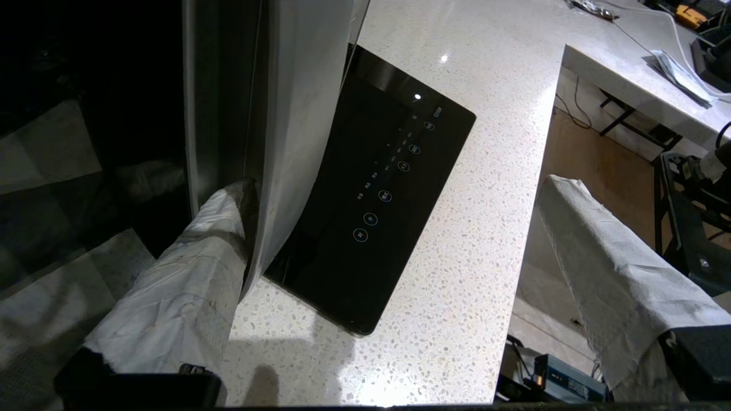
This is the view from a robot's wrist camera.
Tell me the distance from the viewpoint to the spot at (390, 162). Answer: approximately 35.1 cm
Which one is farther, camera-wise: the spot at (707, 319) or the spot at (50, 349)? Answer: the spot at (50, 349)
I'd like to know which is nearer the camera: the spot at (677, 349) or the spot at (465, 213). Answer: the spot at (677, 349)
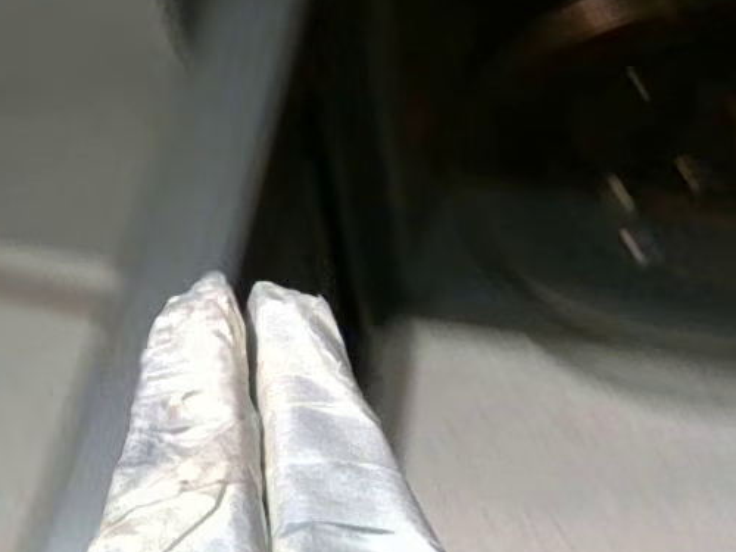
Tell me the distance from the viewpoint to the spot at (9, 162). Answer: approximately 54.7 cm
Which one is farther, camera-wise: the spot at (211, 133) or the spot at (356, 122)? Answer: the spot at (356, 122)
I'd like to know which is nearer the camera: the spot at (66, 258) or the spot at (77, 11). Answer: the spot at (77, 11)
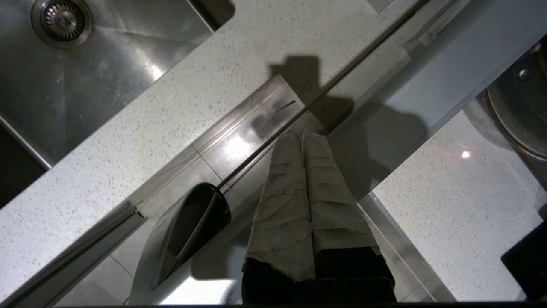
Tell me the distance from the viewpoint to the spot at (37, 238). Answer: approximately 37.5 cm
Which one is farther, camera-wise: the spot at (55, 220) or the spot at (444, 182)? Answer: the spot at (444, 182)
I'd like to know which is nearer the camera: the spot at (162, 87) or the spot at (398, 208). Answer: the spot at (162, 87)
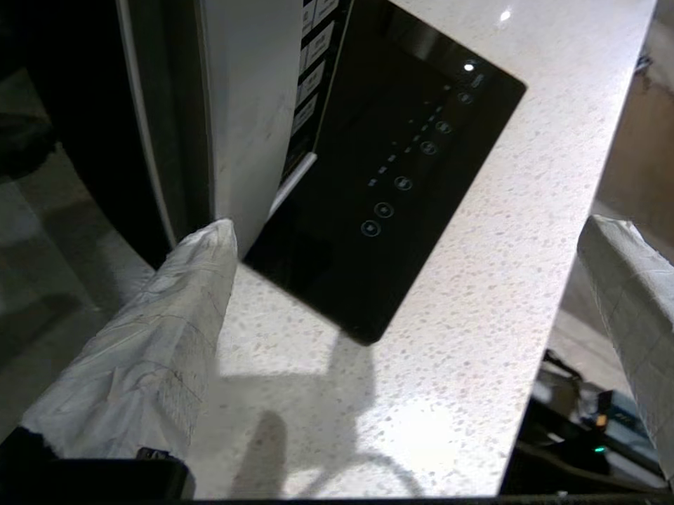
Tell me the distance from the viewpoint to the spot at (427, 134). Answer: approximately 35.6 cm
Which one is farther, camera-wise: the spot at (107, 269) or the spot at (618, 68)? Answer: the spot at (618, 68)
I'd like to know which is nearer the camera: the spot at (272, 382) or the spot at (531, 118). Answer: the spot at (272, 382)
